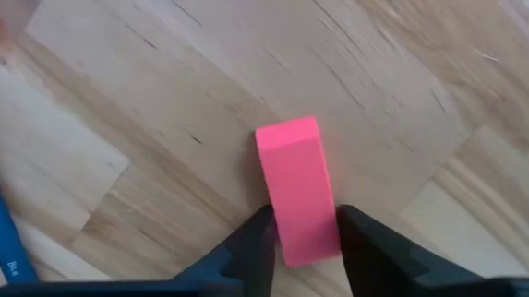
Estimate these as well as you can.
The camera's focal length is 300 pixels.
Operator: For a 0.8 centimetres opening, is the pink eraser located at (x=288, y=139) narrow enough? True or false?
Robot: false
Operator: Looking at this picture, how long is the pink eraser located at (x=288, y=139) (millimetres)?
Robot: 46 millimetres
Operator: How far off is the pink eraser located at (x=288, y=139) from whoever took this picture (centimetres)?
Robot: 8.8 centimetres
